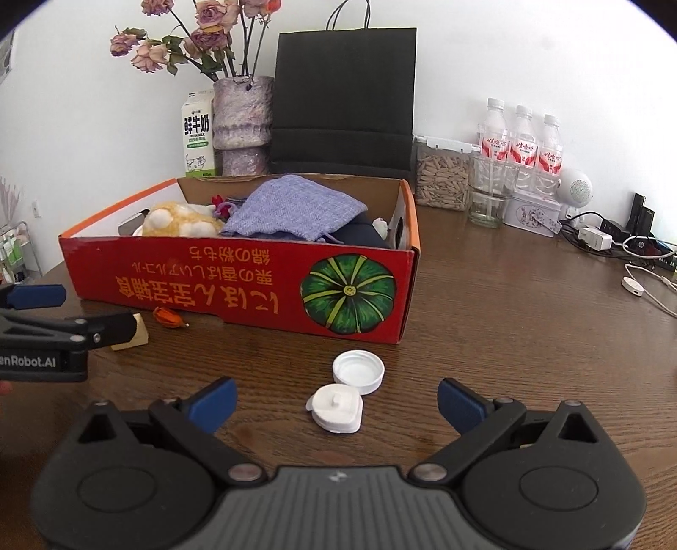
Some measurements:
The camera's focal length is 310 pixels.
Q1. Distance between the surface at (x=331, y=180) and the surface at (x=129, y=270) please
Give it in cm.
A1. 26.4

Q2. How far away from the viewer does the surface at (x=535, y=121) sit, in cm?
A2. 46.1

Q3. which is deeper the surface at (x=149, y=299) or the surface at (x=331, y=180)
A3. surface at (x=331, y=180)

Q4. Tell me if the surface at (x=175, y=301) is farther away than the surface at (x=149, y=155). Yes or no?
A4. No

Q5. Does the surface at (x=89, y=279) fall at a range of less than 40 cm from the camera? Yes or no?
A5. Yes

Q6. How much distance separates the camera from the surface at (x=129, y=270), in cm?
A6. 21.6

